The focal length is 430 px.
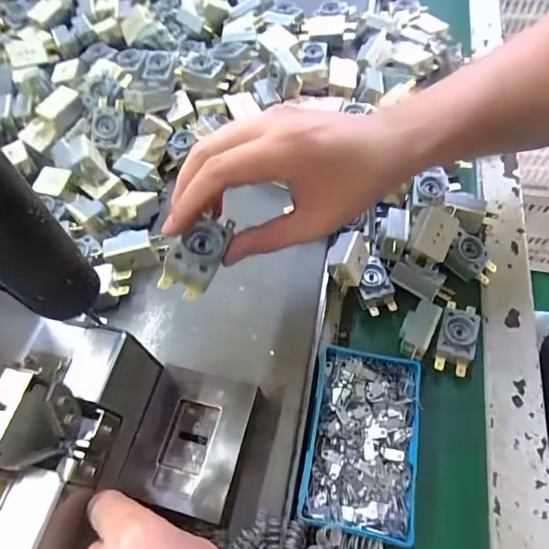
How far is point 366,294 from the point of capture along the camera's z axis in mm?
346

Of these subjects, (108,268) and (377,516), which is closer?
(377,516)

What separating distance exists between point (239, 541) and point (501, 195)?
35.9cm

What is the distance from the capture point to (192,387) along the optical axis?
280mm

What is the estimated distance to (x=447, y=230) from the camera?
1.116ft

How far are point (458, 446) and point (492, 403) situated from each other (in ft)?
0.135

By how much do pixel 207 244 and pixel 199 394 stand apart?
101 millimetres

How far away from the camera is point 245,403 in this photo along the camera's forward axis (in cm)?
27.2

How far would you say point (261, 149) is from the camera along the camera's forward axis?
0.207 meters

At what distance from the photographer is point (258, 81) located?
418 mm

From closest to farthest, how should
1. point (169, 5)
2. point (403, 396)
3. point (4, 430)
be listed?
point (4, 430)
point (403, 396)
point (169, 5)

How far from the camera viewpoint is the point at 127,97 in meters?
0.396

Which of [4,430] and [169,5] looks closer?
[4,430]

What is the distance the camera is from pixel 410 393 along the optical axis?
30.1cm

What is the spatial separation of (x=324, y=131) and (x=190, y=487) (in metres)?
0.213

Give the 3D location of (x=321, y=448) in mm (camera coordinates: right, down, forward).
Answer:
(32, 118, 292)

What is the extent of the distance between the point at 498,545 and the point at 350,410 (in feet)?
0.388

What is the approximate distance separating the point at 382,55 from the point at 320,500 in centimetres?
42.9

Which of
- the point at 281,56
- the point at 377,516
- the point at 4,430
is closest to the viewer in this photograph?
the point at 4,430

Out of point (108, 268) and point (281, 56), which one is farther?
point (281, 56)

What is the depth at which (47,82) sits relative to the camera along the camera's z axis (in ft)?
1.405

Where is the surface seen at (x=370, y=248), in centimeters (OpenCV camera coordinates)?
(8.5, -2.3, 37.9)

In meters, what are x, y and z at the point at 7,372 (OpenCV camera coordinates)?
(-0.128, 0.047, 0.207)
